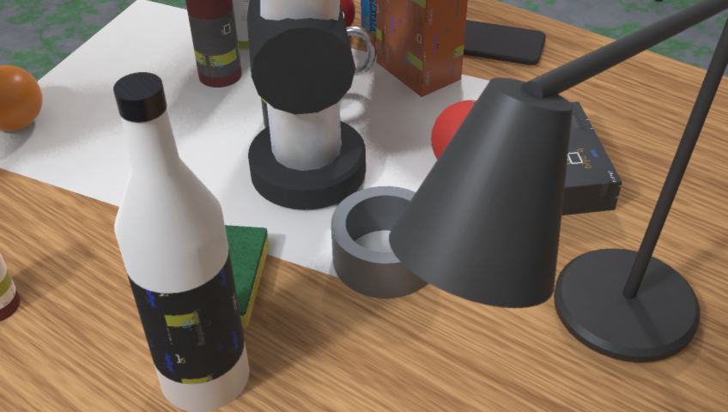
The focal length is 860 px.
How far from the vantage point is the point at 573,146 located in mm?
892

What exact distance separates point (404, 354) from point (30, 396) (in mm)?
319

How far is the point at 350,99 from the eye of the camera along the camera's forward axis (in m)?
1.022

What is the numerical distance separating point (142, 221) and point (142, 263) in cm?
3.3

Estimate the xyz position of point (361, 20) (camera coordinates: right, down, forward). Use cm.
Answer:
(-0.3, -24.0, 110.6)

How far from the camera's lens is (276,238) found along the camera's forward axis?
854 millimetres

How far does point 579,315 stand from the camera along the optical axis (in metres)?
0.756

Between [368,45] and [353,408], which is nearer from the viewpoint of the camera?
[353,408]

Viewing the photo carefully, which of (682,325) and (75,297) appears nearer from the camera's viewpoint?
(682,325)

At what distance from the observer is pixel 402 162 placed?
937 millimetres

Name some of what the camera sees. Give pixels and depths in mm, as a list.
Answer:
- bottle (177, 258): 584 mm
- phone (503, 43): 1093 mm

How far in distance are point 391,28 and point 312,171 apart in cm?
24.0

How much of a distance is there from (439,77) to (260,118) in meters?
0.219

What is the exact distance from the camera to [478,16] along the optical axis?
115.6 centimetres

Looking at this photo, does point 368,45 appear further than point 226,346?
Yes

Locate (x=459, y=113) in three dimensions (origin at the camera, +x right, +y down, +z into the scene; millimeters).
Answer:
(98, -95, 878)

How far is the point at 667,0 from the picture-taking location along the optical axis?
8.648 ft

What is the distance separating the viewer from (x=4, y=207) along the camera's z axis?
892 mm
